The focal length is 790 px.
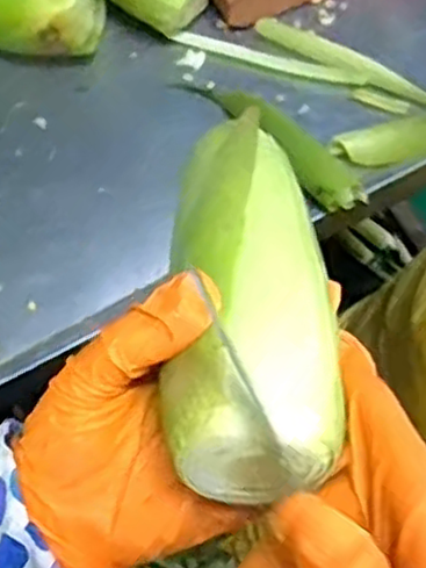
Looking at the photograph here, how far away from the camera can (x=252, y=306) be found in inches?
11.68

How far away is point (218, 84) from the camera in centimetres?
69.3

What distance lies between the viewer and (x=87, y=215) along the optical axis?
0.658 meters

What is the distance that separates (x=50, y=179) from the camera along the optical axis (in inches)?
26.49

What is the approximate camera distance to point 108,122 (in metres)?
0.693

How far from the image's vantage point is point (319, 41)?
69.6 centimetres

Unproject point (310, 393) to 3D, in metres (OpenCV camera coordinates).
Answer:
(0.035, 0.040, 0.288)

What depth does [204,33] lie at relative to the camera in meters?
0.685

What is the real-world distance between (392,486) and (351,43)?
0.513 meters

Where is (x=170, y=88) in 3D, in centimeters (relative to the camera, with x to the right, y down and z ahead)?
(-3.7, -16.4, 69.0)

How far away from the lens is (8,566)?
304mm

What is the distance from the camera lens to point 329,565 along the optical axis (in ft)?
0.820

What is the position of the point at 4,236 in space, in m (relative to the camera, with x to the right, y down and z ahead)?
(-0.172, -0.038, 0.651)
